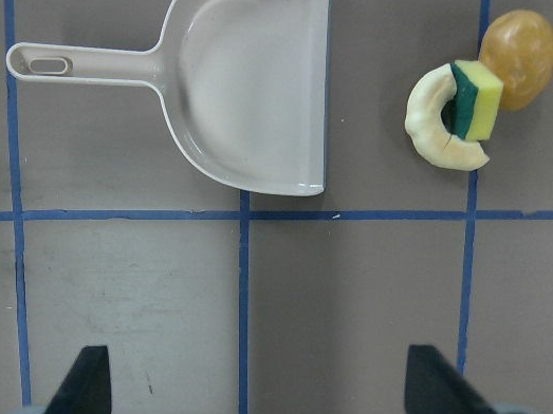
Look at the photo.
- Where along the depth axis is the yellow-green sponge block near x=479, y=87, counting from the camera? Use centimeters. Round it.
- About 45 centimeters.
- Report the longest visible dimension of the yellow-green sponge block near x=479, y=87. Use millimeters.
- About 76 millimeters.
